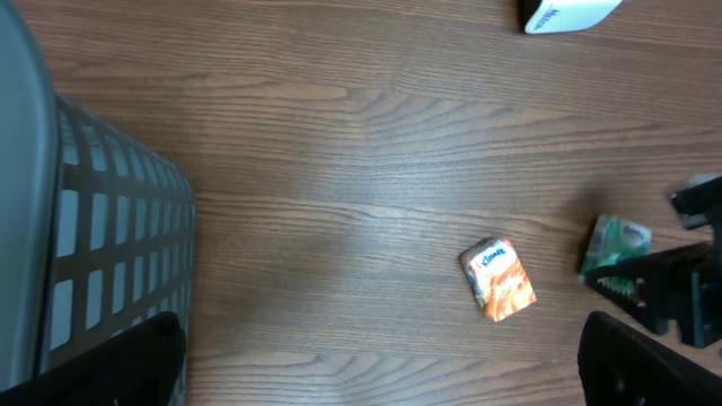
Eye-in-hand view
Operator: Find the true width of the orange packet. Reply in plain English.
Robot: To grasp the orange packet, the gripper must open about 56 mm.
Operator: The orange packet — real length? Reply in plain English.
Robot: Tip to tip, the orange packet measures about 80 mm.
